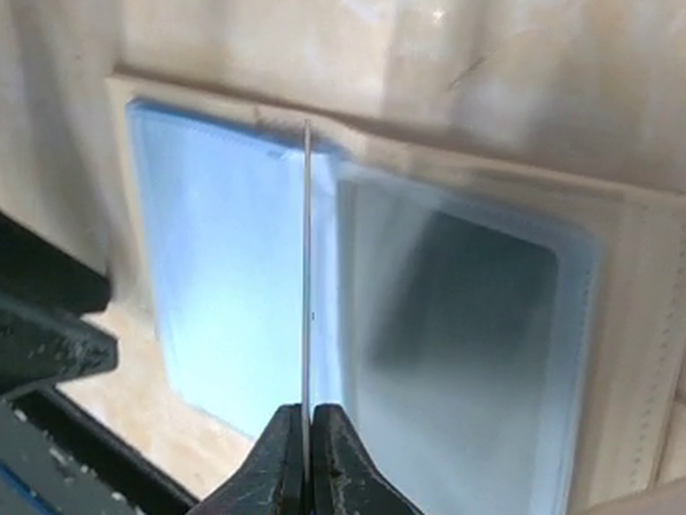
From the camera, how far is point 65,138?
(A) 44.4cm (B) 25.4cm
B

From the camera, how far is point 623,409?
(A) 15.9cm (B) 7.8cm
A

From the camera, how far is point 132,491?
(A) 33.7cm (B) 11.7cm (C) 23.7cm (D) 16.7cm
A

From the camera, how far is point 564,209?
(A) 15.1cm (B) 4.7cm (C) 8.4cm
A

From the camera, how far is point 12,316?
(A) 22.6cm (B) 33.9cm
A

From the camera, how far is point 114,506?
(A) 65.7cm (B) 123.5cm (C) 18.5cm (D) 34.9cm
D

